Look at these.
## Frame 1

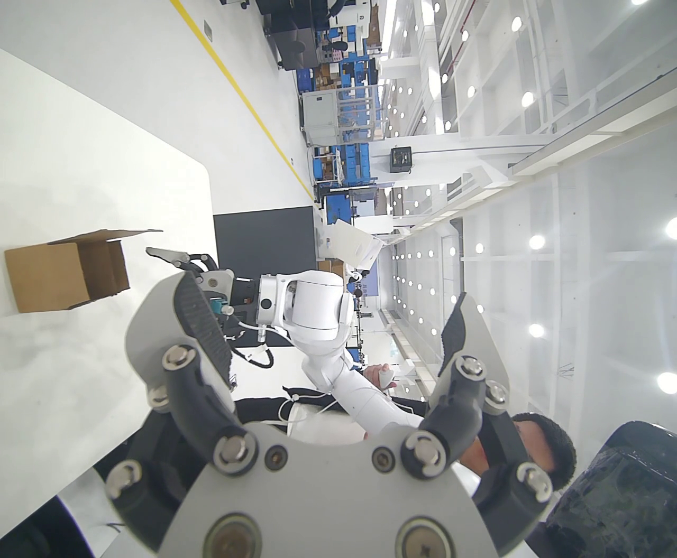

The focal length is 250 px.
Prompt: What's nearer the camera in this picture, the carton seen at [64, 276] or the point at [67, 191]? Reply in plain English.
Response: Of the carton seen at [64, 276] and the point at [67, 191], the one in front from the camera's view is the carton seen at [64, 276].

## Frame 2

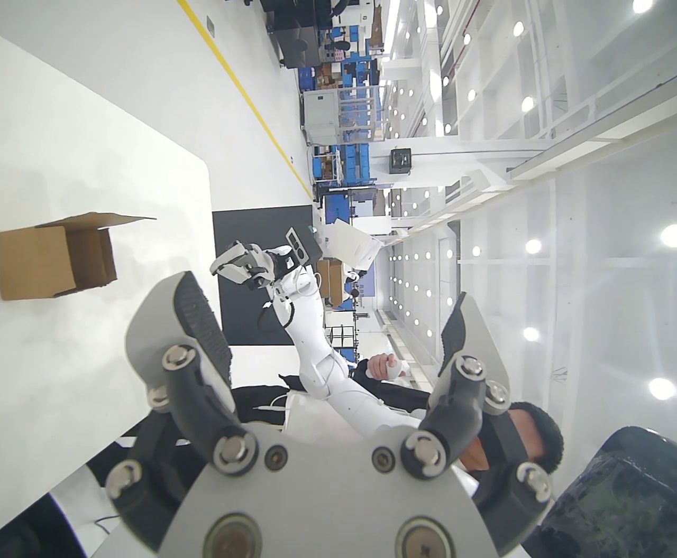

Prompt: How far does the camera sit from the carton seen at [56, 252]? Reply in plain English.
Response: The image puts the carton seen at [56, 252] at a depth of 0.9 ft.

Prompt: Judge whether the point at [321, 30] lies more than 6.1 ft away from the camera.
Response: Yes

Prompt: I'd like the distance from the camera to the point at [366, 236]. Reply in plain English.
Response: Along the camera's viewing axis, the point at [366, 236] is 4.5 ft out.

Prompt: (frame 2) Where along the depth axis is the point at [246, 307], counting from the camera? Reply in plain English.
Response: In camera coordinates, the point at [246, 307] has a depth of 4.5 ft.

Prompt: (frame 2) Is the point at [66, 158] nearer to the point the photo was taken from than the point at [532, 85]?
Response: Yes

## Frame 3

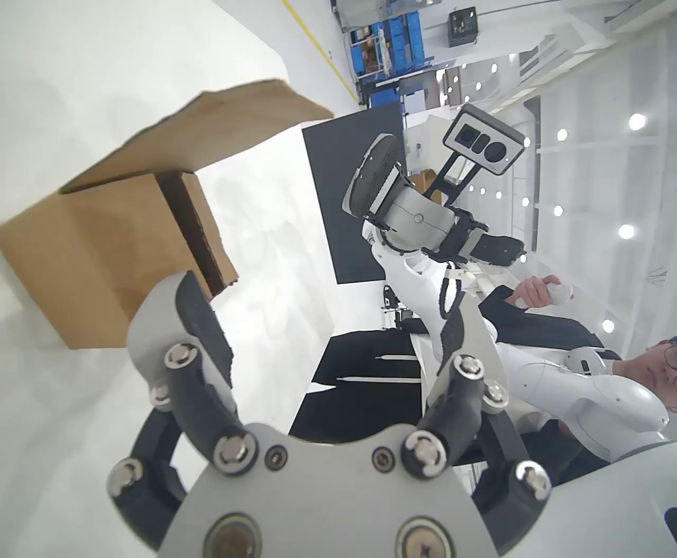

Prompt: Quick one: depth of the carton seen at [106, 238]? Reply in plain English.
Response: The z-distance from the camera to the carton seen at [106, 238] is 0.4 ft.

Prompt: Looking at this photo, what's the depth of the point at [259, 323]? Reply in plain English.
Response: In camera coordinates, the point at [259, 323] has a depth of 1.1 ft.

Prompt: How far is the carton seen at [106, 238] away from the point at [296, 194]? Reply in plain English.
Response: As the crow flies, the carton seen at [106, 238] to the point at [296, 194] is 1.4 ft.

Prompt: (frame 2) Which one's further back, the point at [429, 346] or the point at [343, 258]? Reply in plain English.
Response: Given the point at [429, 346] and the point at [343, 258], the farther one from the lens is the point at [429, 346].

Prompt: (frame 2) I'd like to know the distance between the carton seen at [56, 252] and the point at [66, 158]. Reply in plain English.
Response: Measured in 3D, the distance from the carton seen at [56, 252] to the point at [66, 158] is 0.7 ft.

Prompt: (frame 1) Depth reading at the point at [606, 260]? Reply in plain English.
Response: The point at [606, 260] lies at roughly 9.4 ft from the camera.

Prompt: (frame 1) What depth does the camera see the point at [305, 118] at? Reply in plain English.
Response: The point at [305, 118] appears at a camera distance of 17.9 ft.

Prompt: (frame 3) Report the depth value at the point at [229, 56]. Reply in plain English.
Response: In camera coordinates, the point at [229, 56] has a depth of 1.1 ft.

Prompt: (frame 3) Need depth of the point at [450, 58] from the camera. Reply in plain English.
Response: The image puts the point at [450, 58] at a depth of 17.0 ft.

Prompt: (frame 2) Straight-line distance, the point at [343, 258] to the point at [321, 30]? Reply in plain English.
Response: The vector from the point at [343, 258] to the point at [321, 30] has a length of 13.8 ft.

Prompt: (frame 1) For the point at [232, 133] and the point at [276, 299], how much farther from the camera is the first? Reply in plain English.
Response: The depth of the point at [232, 133] minus the depth of the point at [276, 299] comes out to 6.5 ft.

